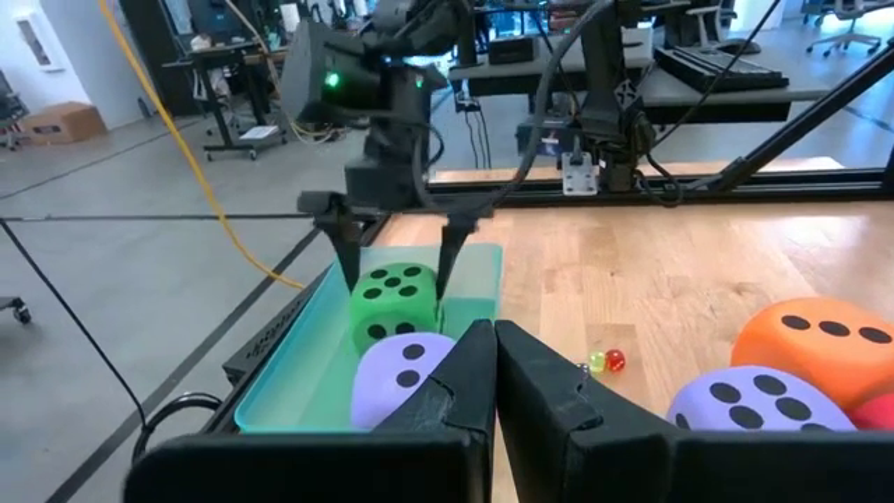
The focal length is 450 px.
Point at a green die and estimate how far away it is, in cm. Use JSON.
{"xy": [393, 308], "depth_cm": 41.4}
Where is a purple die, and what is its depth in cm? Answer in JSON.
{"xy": [741, 398], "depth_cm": 27.1}
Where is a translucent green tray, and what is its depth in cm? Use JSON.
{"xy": [296, 400], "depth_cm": 40.5}
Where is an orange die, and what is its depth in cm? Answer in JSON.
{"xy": [812, 337], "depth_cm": 30.6}
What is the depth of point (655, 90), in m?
1.008
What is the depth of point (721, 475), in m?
0.036
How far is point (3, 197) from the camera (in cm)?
405.9
